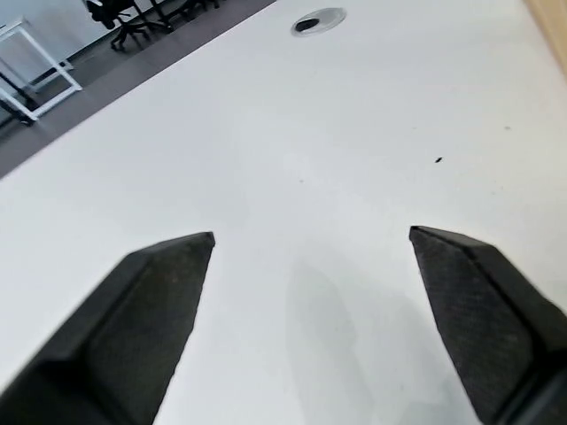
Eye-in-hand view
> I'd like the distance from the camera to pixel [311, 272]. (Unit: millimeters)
141 millimeters
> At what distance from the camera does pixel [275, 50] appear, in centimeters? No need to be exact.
31 centimeters
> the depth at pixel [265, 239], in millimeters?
161 millimeters
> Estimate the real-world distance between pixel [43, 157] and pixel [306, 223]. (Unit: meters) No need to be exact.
0.36 meters
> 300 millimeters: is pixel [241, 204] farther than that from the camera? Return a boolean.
false
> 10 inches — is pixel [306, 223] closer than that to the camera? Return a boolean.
true
